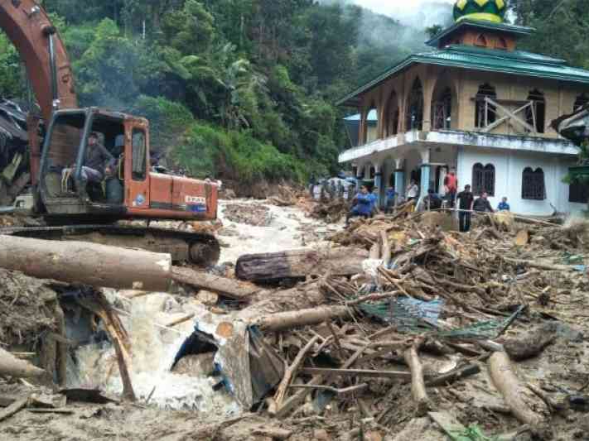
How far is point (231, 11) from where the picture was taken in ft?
150

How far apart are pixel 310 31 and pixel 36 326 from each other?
5080cm

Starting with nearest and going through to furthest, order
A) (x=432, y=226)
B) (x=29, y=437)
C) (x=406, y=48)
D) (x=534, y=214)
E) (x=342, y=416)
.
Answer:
(x=29, y=437) → (x=342, y=416) → (x=432, y=226) → (x=534, y=214) → (x=406, y=48)

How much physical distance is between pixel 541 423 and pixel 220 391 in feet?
12.4

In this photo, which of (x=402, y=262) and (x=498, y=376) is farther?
(x=402, y=262)

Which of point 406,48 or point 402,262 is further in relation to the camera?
point 406,48

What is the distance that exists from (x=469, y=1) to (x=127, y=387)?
2867 cm

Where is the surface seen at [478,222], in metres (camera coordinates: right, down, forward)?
(5.36, 0.07, 18.86)

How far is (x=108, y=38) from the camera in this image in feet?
97.2

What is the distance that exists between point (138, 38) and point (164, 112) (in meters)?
5.82

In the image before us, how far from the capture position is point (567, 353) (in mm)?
9190

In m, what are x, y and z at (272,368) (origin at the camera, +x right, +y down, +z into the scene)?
(-0.26, 1.77, 7.73)

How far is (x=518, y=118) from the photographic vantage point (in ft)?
87.1

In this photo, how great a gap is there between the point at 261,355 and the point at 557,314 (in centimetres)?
579

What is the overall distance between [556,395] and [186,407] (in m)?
4.45

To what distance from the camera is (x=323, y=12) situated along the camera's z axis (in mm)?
55978

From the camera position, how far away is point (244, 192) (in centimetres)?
3340

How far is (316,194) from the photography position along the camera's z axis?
106 ft

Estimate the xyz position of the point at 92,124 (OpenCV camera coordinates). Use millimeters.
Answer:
(-3319, -1578, 10689)

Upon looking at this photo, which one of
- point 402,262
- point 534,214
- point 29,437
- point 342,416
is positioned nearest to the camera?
point 29,437

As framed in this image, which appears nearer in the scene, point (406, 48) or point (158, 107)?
point (158, 107)

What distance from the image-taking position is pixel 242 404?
24.9 feet

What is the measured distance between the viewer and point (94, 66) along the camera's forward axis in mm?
29165
